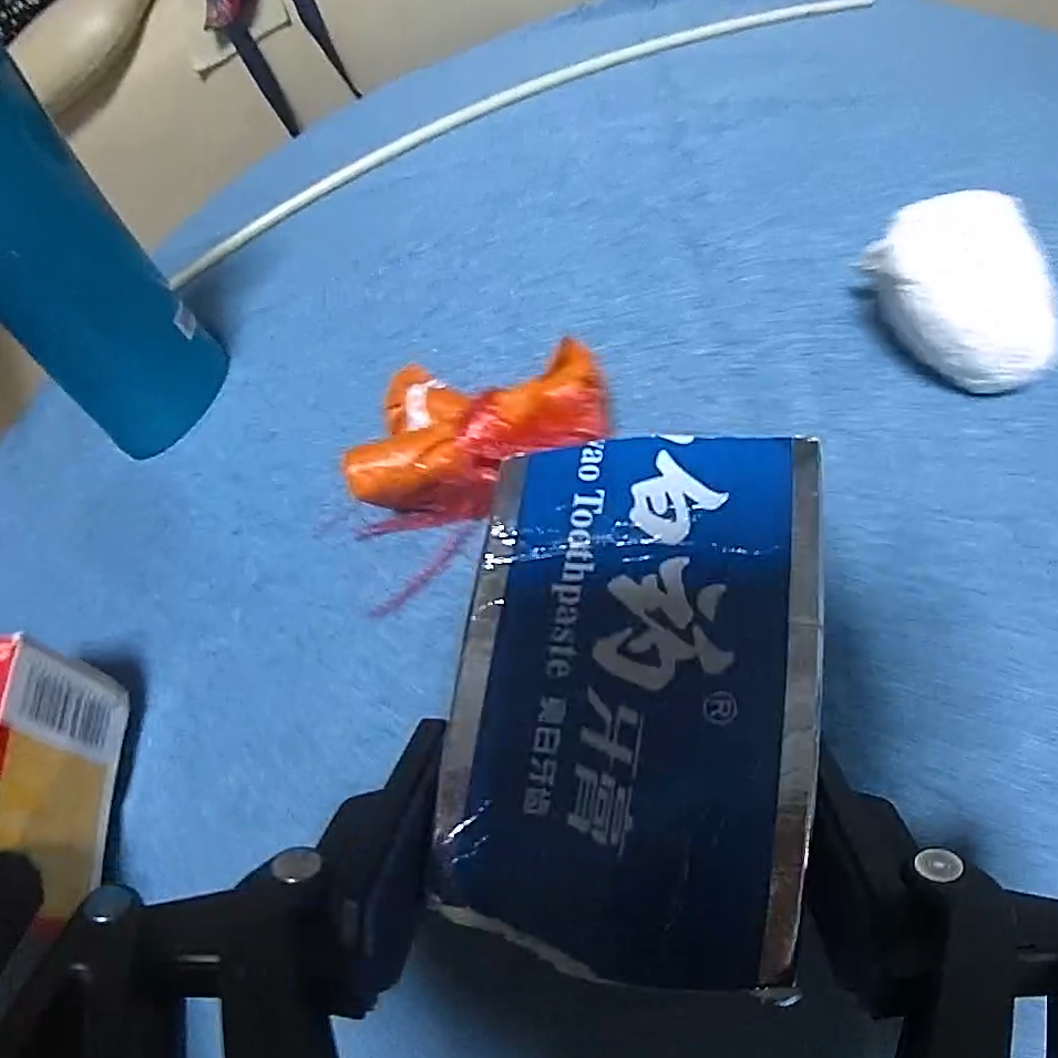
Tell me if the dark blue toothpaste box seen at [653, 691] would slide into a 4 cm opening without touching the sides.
no
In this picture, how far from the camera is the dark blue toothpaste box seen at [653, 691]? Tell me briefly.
Roughly 9.2 cm.
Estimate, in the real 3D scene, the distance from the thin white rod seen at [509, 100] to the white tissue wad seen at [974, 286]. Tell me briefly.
I get 31.1 cm.
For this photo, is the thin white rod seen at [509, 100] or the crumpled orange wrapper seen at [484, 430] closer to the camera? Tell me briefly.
The crumpled orange wrapper is closest.
